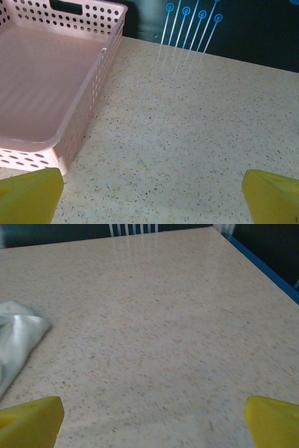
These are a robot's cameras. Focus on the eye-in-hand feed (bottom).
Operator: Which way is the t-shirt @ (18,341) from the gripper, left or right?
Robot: Left.
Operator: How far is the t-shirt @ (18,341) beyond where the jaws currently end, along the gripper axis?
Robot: About 5.1in.
